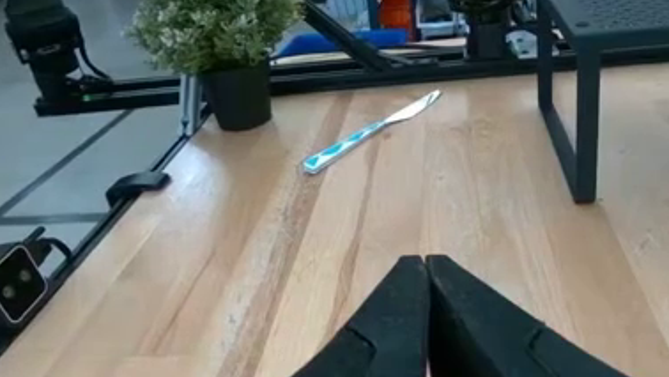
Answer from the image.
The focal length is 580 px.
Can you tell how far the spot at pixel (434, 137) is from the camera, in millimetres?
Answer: Looks like 583 mm.
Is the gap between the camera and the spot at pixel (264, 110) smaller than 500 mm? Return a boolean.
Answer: False
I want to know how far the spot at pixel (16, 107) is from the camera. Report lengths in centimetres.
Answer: About 388.5 cm.
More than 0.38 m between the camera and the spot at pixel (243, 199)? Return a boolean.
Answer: True
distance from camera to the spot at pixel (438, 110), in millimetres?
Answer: 647 mm, roughly.
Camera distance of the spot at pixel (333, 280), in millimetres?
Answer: That's 406 mm.
